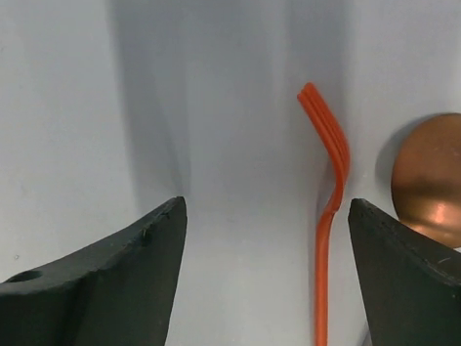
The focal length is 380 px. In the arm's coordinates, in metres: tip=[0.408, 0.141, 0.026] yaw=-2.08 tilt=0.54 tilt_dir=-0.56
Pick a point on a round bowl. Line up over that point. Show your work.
Round bowl: at (449, 179)
Where the gripper would land: (266, 196)
Error right in the picture ≈ 0.071 m
Error up in the picture ≈ 0.011 m
Picture right, in the arm's axes = (cos(yaw), sin(yaw)) = (cos(-2.08), sin(-2.08)) = (-0.487, -0.873)
Picture up, in the arm's axes = (-sin(yaw), cos(yaw)) = (0.873, -0.487)
Move = error right * picture right + error up * picture up = 0.071 * (-0.487, -0.873) + 0.011 * (0.873, -0.487) = (-0.025, -0.067) m
New position = tip + move = (0.408, 0.141) + (-0.025, -0.067) = (0.383, 0.074) m
Distance to move = sqrt((-0.025)^2 + (-0.067)^2) = 0.072 m
Lined up before moving (within 0.02 m)? 0.072 >= 0.02, so no
